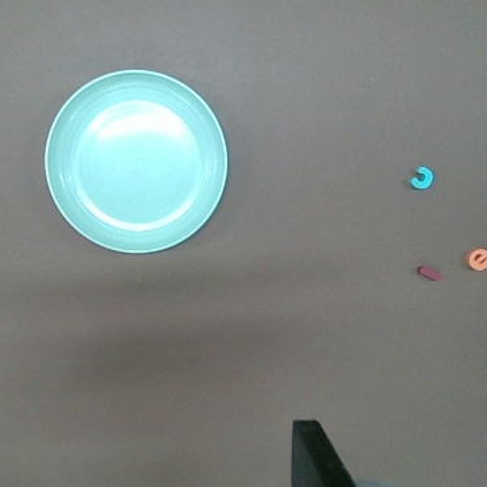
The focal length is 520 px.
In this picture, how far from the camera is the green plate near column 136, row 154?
The estimated depth of the green plate from the camera is 58.4 centimetres.
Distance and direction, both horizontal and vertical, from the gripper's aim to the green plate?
Lining up the fingers on the green plate means moving them 3.0 centimetres left and 11.5 centimetres up.
